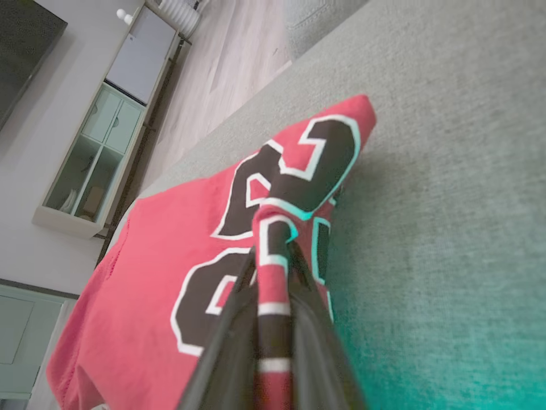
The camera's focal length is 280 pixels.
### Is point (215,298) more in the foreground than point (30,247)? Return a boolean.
True

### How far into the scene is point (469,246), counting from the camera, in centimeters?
8 cm

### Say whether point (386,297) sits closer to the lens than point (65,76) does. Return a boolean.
True

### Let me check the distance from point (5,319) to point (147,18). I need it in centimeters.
273 cm

